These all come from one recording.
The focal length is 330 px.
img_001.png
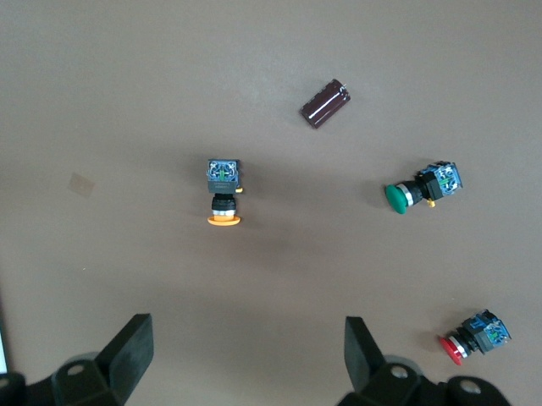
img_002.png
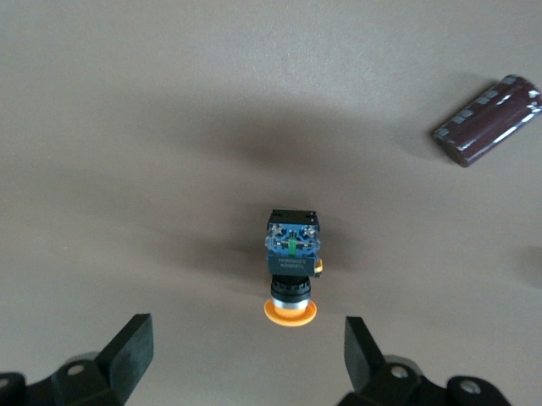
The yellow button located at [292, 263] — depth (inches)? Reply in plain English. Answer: Along the camera's viewing axis, the yellow button located at [292, 263] is 8.7 inches out.
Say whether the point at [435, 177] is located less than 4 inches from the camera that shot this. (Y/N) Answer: N
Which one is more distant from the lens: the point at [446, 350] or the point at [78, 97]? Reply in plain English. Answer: Between the point at [78, 97] and the point at [446, 350], the one that lies farther from the camera is the point at [446, 350].
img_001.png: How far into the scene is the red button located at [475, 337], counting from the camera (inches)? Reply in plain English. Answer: From the lens, the red button located at [475, 337] is about 16.7 inches away.
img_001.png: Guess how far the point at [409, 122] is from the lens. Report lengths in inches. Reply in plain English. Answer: The camera is separated from the point at [409, 122] by 15.2 inches.
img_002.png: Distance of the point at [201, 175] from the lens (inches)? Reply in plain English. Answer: Measured from the camera, the point at [201, 175] is 9.4 inches away.
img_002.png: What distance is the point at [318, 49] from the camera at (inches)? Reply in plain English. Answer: The point at [318, 49] is at a depth of 8.1 inches.
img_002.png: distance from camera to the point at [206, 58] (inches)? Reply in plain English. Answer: The depth of the point at [206, 58] is 8.3 inches.
